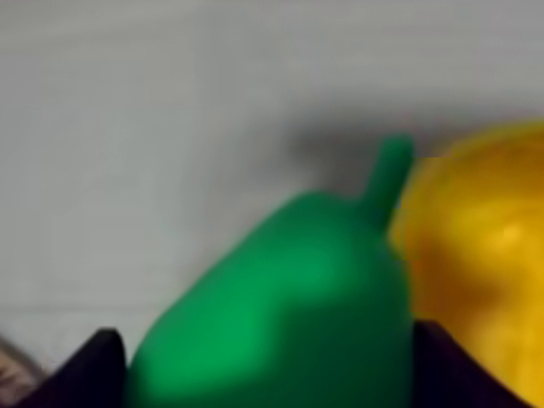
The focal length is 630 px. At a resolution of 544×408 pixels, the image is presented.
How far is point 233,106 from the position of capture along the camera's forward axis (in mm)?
392

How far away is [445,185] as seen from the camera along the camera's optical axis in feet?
0.93

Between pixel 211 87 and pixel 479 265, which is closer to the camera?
pixel 479 265

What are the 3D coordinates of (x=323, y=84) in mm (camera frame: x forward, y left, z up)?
(384, -32, 74)

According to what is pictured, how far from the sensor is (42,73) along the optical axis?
1.394 ft

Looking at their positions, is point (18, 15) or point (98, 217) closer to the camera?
point (98, 217)

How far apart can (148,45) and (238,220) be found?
0.14m

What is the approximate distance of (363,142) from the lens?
0.37 m

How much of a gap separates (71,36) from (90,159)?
97 millimetres

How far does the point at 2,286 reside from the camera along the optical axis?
40.3 cm

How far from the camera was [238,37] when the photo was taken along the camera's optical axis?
0.40m

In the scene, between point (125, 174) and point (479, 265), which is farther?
point (125, 174)

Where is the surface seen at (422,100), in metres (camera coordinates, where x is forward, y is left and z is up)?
(0.371, -0.092, 0.063)

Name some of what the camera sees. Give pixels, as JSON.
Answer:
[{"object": "smooth green pear", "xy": [272, 376]}]

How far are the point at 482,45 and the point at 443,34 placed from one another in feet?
0.08

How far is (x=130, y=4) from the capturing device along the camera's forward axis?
42.0cm

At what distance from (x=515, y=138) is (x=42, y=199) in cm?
30.4

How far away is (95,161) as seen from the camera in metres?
0.41
